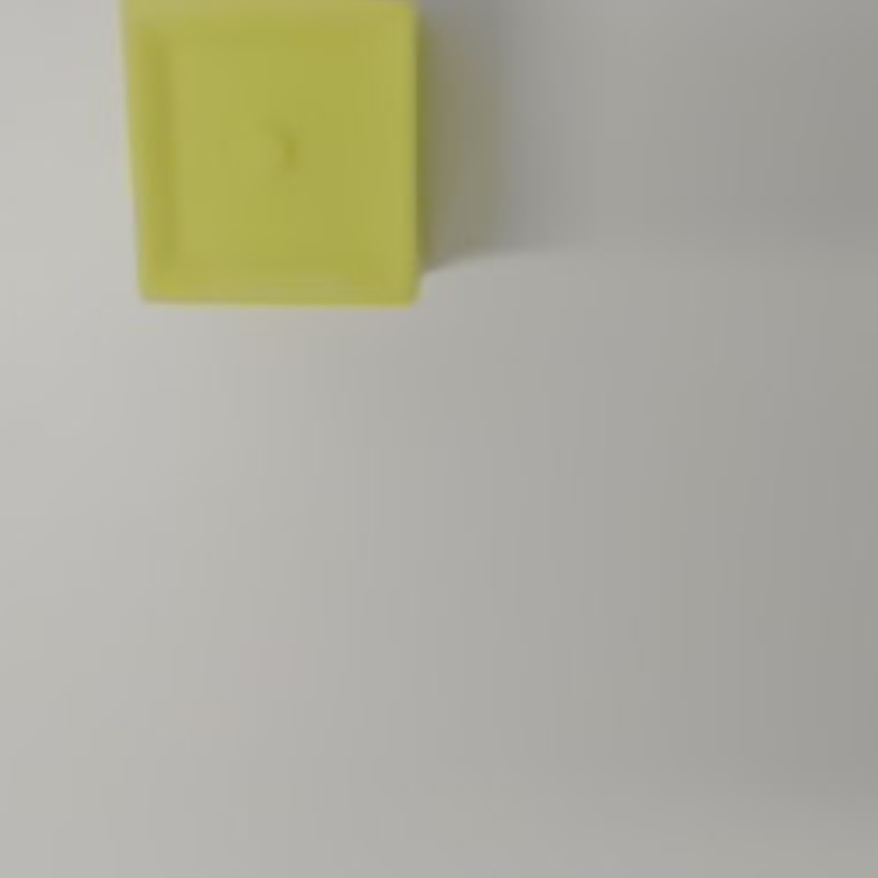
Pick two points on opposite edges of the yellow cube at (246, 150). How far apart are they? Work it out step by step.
True size ~ 5.3 cm
Edges: (134, 150), (418, 150)
Size in the image = 418 - 134 = 284 px
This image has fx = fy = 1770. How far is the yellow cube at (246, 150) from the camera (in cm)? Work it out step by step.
Depth = focal length * true size / size in the image = 1770 * 5.3 / 284 = 33.0 cm
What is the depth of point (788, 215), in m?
0.38
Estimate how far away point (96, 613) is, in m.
0.42
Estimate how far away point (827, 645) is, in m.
0.42
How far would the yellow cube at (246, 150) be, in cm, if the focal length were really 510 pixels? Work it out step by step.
Depth = focal length * true size / size in the image = 510 * 5.3 / 284 = 9.5 cm
